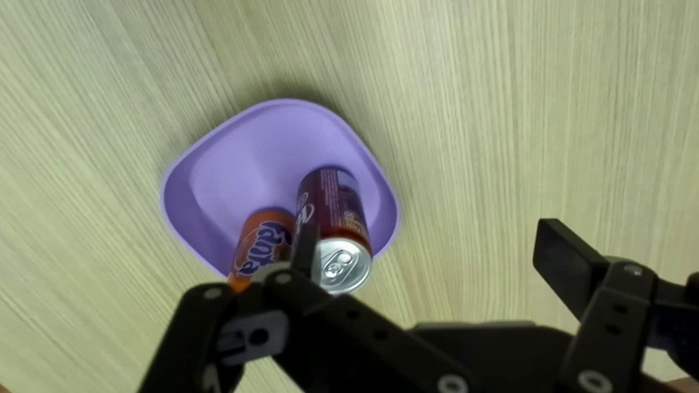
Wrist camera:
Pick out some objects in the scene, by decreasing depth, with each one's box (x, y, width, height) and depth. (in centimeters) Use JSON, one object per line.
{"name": "purple plastic bowl", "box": [161, 99, 238, 178], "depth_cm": 34.9}
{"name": "orange fanta can", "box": [228, 208, 67, 85], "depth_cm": 33.3}
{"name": "dark red soda can", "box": [295, 168, 77, 126], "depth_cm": 30.6}

